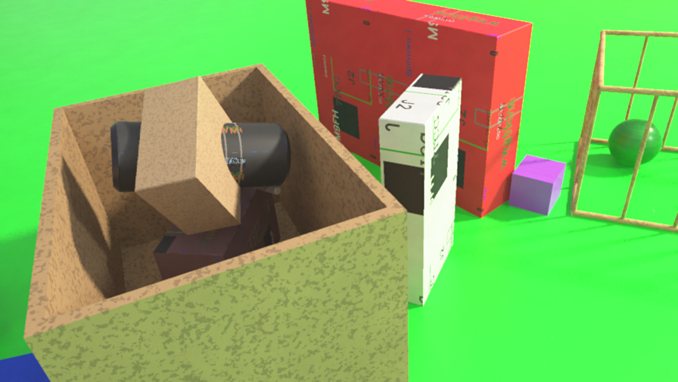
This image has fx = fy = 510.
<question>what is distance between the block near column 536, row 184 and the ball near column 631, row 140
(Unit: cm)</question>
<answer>14.5</answer>
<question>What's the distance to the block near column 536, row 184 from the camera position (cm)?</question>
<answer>53.6</answer>
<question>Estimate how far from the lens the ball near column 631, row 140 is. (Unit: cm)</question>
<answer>58.4</answer>
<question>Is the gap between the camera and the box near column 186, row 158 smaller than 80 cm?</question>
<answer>yes</answer>
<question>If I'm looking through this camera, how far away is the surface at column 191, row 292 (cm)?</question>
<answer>25.7</answer>
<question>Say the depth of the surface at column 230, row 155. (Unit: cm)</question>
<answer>39.0</answer>
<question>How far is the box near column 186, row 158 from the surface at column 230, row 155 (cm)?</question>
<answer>5.5</answer>
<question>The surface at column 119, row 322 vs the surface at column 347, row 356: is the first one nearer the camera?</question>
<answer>yes</answer>
